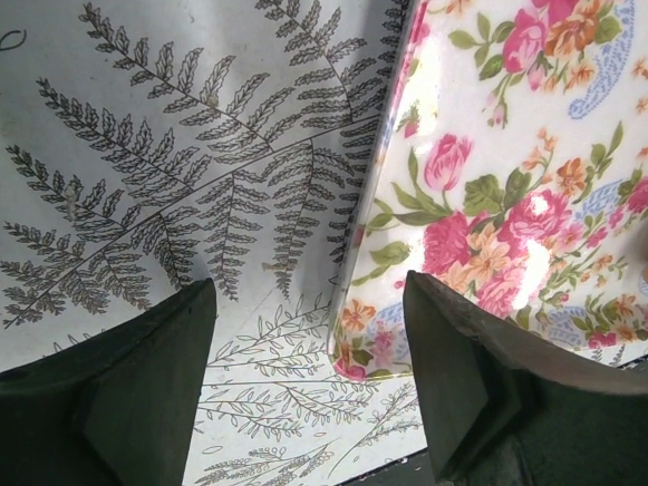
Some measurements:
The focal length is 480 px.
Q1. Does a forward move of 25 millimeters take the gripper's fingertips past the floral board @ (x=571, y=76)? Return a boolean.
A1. False

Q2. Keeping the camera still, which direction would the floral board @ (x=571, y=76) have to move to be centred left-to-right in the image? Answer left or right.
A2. Left

